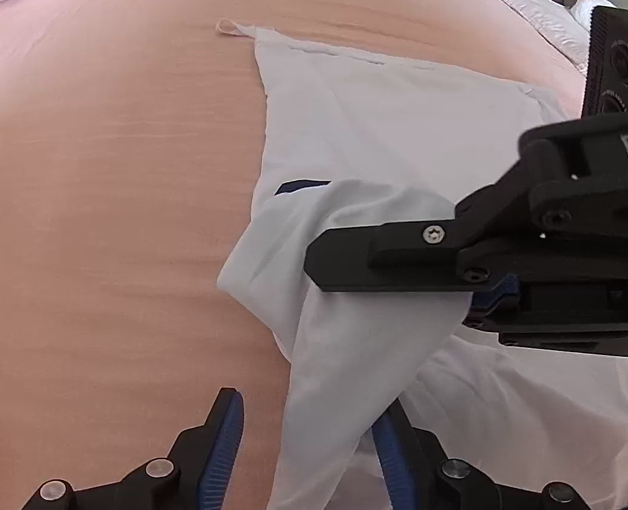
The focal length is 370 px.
the bed at [70, 203] z distance from camera: 18.6cm
depth reading for the surface at [21, 429]: 11.4cm
the surface at [333, 387] depth: 10.0cm
distance between the bed at [70, 203] and the surface at [21, 429]: 13.0cm
range the surface at [391, 108] to the surface at [292, 464]: 26.0cm
range to the surface at [292, 464]: 9.9cm
